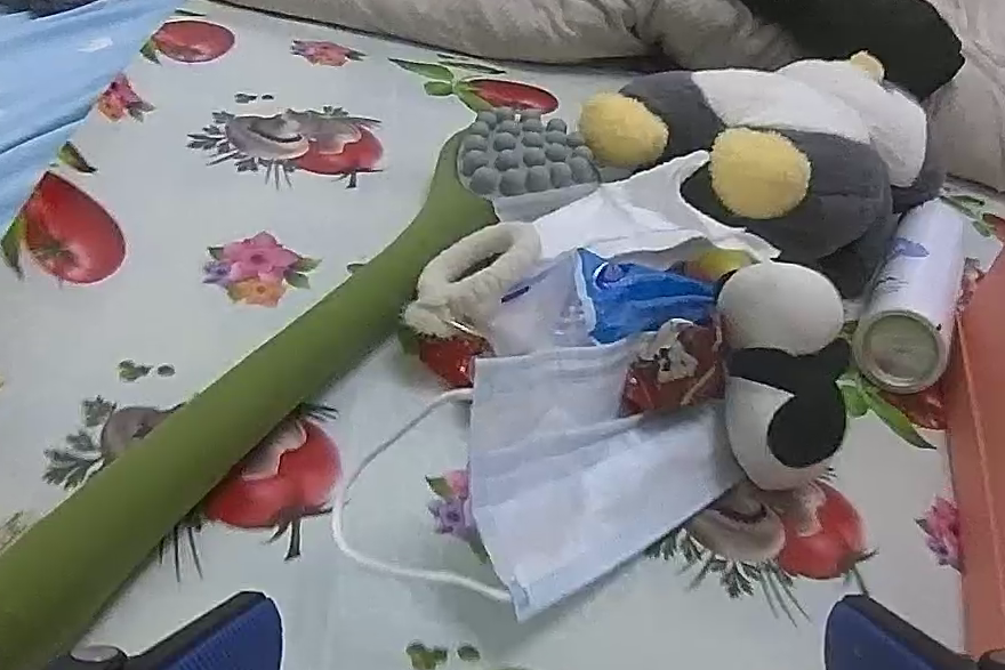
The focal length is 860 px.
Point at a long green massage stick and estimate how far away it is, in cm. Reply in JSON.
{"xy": [30, 606], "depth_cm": 23.8}
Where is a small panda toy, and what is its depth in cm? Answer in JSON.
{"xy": [778, 313], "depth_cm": 38.4}
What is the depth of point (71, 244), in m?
0.37
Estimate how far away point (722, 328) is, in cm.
39.6
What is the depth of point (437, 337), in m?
0.38
